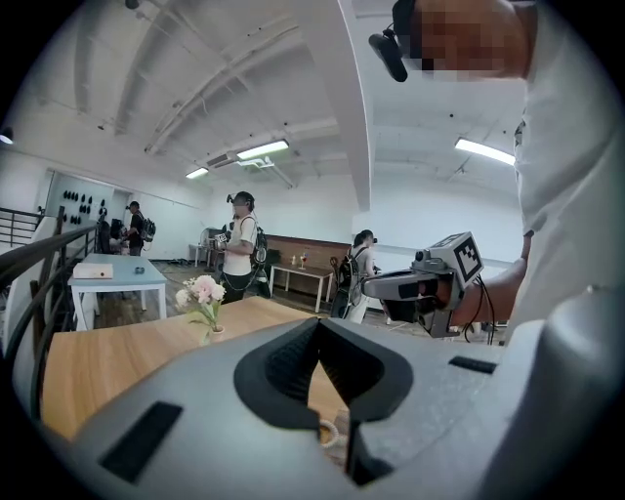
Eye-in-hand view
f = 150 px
### Who's closer to the camera, pixel <211, 263> or pixel <360, 214>? Answer in a sentence.
Of pixel <211, 263> and pixel <360, 214>, the shallower in depth is pixel <360, 214>.

### What depth does the camera see pixel <282, 244> at (m)? Round it. Answer in a sentence.
From where the picture was taken, pixel <282, 244> is about 3.9 meters away.

### From where this photo was taken, how far away is pixel <306, 159> (m)? Round it. Answer in a sentence.
Along the camera's viewing axis, pixel <306, 159> is 3.1 meters out.

### Figure out whether pixel <384, 197> or pixel <193, 187> is nearer the camera. Answer in a sentence.
In this photo, of pixel <193, 187> and pixel <384, 197>, the one closer to the camera is pixel <384, 197>.

### Please tell me the depth of pixel <353, 190> as seen from the camera. Use m. Round it. Answer in a sentence.
Pixel <353, 190> lies at roughly 3.3 meters from the camera.

### how far is it pixel <353, 190> to pixel <384, 197>
Use m. Round it. Answer in a sentence.
Taking depth into account, pixel <353, 190> and pixel <384, 197> are 0.7 meters apart.

